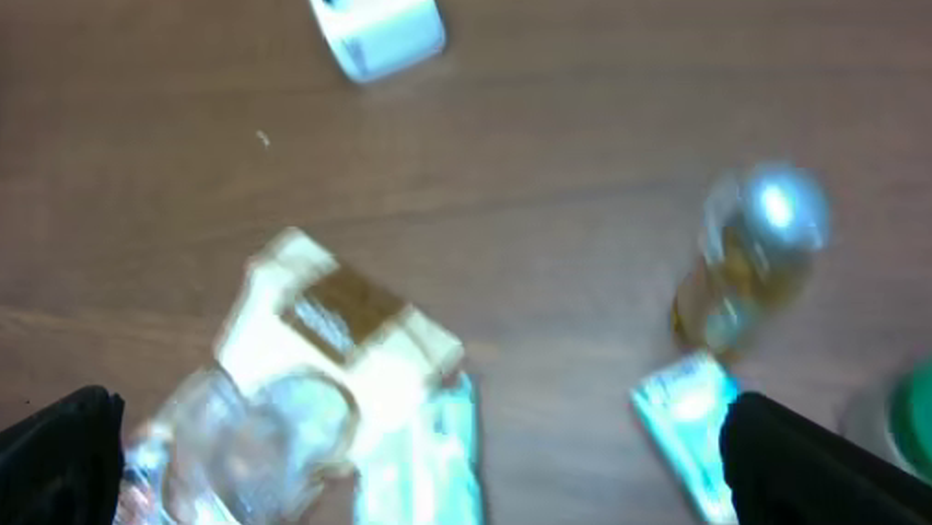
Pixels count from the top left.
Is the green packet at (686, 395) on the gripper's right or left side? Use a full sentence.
To grasp the green packet at (686, 395), the jaws have to slide right.
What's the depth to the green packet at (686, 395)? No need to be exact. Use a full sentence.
The z-distance from the camera to the green packet at (686, 395) is 33 centimeters.
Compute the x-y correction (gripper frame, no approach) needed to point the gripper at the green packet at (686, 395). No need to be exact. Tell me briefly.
You'd move 14 centimeters to the right and 16 centimeters down.
